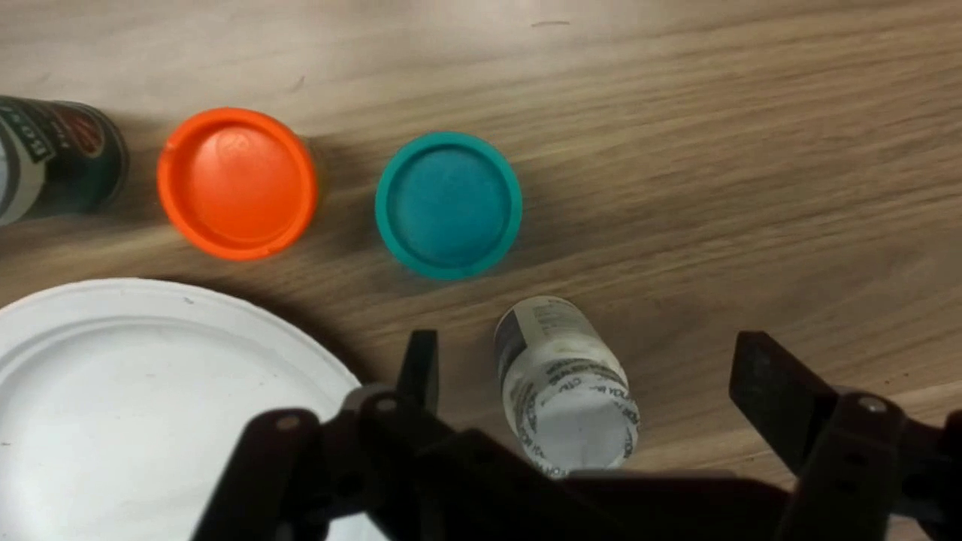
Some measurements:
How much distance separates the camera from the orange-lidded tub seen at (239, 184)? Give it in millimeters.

187 millimeters

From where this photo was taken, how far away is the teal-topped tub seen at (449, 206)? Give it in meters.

0.195 meters

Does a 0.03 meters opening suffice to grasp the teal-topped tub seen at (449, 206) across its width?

no

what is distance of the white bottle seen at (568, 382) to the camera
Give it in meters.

0.176 meters

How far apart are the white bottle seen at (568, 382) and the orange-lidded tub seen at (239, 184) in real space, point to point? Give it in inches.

5.0 inches

